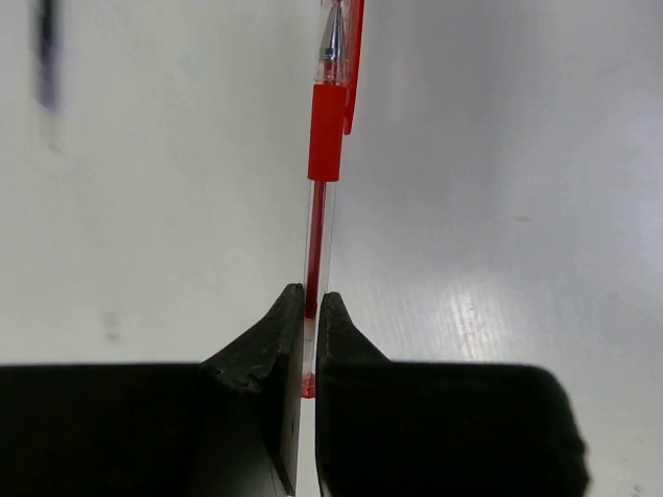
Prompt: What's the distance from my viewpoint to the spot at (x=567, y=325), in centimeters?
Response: approximately 21.3 cm

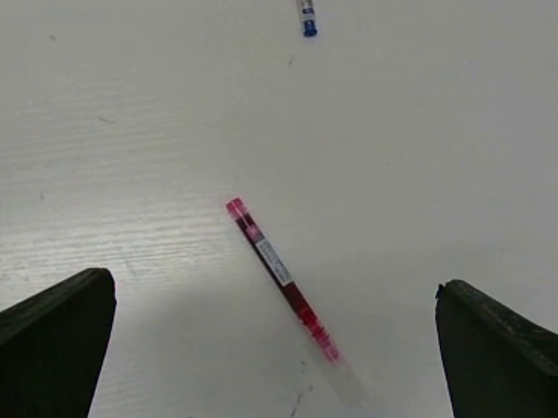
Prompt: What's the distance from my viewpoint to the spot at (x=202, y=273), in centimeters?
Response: approximately 34.5 cm

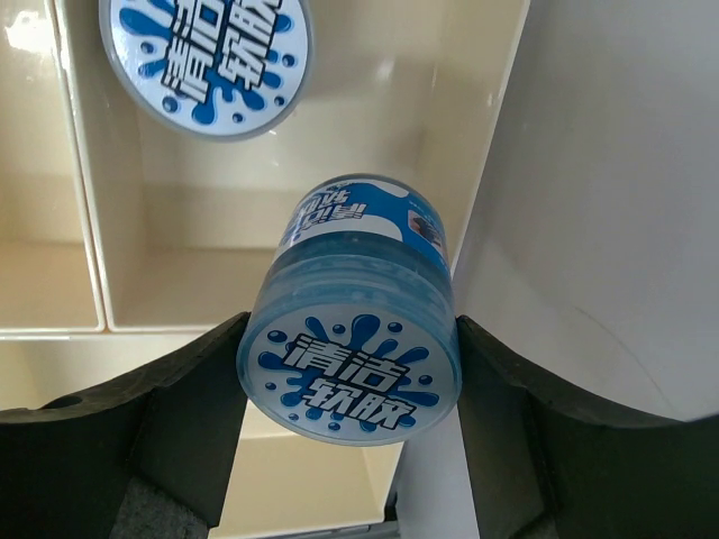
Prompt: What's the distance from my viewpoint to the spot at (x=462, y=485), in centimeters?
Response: approximately 34.2 cm

